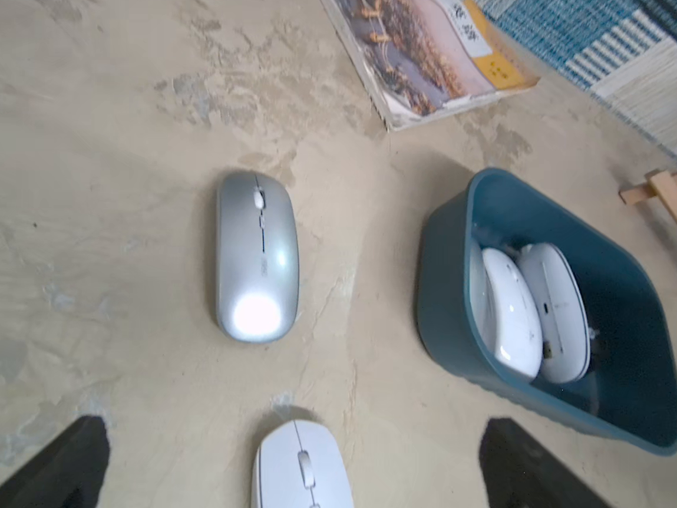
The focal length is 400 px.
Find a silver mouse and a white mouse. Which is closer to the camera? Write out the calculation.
Silver mouse: pixel (256, 255), depth ≈ 24.8 cm
White mouse: pixel (303, 500), depth ≈ 20.7 cm
Comparison: 20.7 < 24.8
Closer to the camera: white mouse
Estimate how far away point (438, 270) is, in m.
0.29
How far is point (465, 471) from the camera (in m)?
0.29
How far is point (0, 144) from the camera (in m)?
0.23
